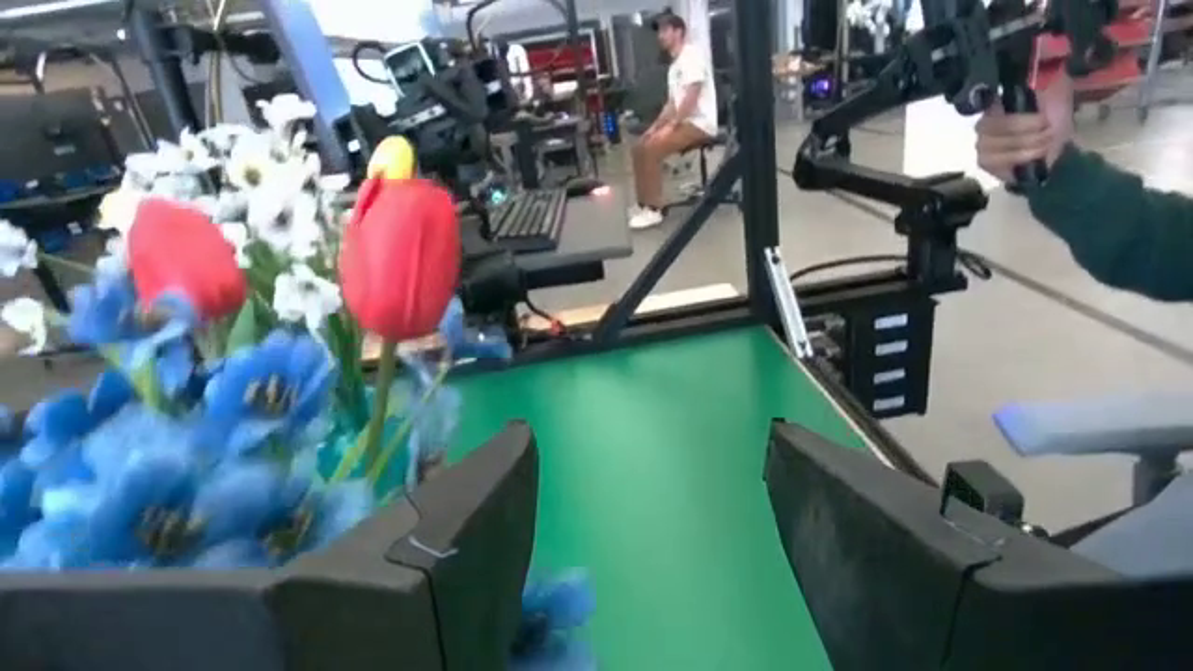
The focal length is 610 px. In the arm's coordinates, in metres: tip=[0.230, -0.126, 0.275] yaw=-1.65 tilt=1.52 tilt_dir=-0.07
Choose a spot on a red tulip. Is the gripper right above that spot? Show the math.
Red tulip: at (179, 250)
Spot straight below the gripper: below the image
Offset right in the image: about -0.160 m
Offset up in the image: about 0.115 m
Image right, in the arm's axes = (cos(yaw), sin(yaw)) = (cos(-1.65), sin(-1.65)) = (-0.079, -0.997)
Image up, in the arm's axes = (-sin(yaw), cos(yaw)) = (0.997, -0.079)
Move = offset right * image right + offset up * image up = -0.160 * (-0.079, -0.997) + 0.115 * (0.997, -0.079) = (0.127, 0.150) m
Goal = tip + move = (0.230, -0.126) + (0.127, 0.150) = (0.357, 0.024) m
Length of the move = sqrt(0.127^2 + 0.150^2) = 0.197 m
Lined up (within 0.02 m)? 0.197 >= 0.02, so no
